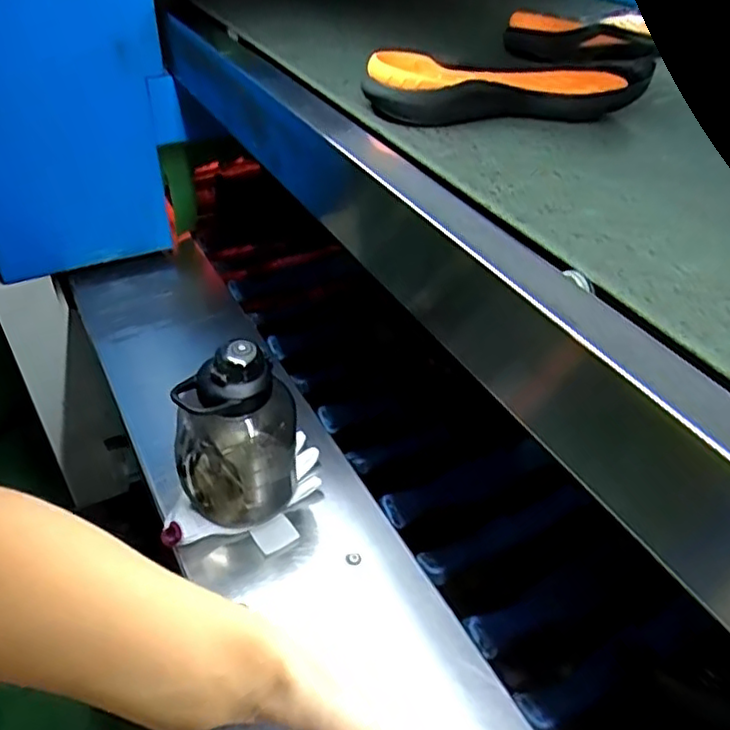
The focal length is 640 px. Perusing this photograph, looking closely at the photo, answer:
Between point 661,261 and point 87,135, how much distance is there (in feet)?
2.65

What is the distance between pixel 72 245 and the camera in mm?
1129

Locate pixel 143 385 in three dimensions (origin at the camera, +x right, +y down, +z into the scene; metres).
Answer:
(-0.321, 0.030, 0.923)

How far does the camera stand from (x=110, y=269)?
1081 millimetres

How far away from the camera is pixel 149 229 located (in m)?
1.13

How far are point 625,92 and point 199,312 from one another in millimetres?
678

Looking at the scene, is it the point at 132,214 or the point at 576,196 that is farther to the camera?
the point at 132,214

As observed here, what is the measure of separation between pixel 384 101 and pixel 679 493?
0.54 metres

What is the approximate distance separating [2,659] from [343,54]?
699 mm

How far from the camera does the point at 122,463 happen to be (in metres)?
1.33

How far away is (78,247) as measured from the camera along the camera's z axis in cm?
112.9

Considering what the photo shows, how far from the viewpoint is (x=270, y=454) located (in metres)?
0.74

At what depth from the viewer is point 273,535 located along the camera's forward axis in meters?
0.73

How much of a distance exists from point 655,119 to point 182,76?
63.0cm

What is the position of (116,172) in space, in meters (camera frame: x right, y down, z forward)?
(-0.398, -0.308, 1.019)

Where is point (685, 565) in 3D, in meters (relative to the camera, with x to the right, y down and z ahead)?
(0.367, 0.230, 0.729)

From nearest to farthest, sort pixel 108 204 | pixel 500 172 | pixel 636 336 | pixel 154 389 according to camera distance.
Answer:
pixel 636 336
pixel 500 172
pixel 154 389
pixel 108 204

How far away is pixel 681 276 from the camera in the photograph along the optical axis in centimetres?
42.8

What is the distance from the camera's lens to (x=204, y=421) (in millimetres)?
697

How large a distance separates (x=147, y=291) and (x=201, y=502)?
47.3 cm

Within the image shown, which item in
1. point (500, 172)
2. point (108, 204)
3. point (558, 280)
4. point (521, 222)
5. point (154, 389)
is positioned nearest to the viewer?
point (558, 280)

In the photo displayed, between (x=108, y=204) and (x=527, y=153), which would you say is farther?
(x=108, y=204)
